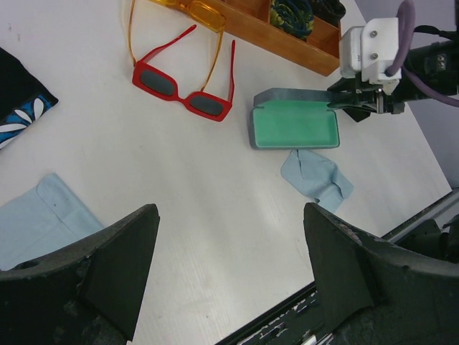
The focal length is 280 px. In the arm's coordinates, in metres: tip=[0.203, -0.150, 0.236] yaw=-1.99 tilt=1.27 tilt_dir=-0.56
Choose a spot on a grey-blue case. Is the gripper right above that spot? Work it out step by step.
Grey-blue case: pixel (295, 129)
Going straight down, the gripper lands at: (155, 247)
Error right in the picture ≈ 0.208 m
Error up in the picture ≈ 0.198 m
Picture right, in the arm's axes = (cos(yaw), sin(yaw)) = (cos(-1.99), sin(-1.99)) = (-0.407, -0.913)
Picture up, in the arm's axes = (-sin(yaw), cos(yaw)) = (0.913, -0.407)
Move = error right × picture right + error up × picture up = 0.208 × (-0.407, -0.913) + 0.198 × (0.913, -0.407) = (0.096, -0.270) m
Target = tip + move = (0.203, -0.150) + (0.096, -0.270) = (0.299, -0.420) m
Length of the move = √(0.096² + (-0.270)²) = 0.287 m
Lined up (within 0.02 m)? 0.287 ≥ 0.02, so no
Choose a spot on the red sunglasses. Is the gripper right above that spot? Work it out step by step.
Red sunglasses: pixel (206, 106)
Going straight down, the gripper lands at: (155, 247)
Error right in the picture ≈ 0.051 m
Error up in the picture ≈ 0.200 m
Picture right, in the arm's axes = (cos(yaw), sin(yaw)) = (cos(-1.99), sin(-1.99)) = (-0.407, -0.913)
Picture up, in the arm's axes = (-sin(yaw), cos(yaw)) = (0.913, -0.407)
Move = error right × picture right + error up × picture up = 0.051 × (-0.407, -0.913) + 0.200 × (0.913, -0.407) = (0.162, -0.128) m
Target = tip + move = (0.203, -0.150) + (0.162, -0.128) = (0.365, -0.278) m
Length of the move = √(0.162² + (-0.128)²) = 0.206 m
Lined up (within 0.02 m)? 0.206 ≥ 0.02, so no
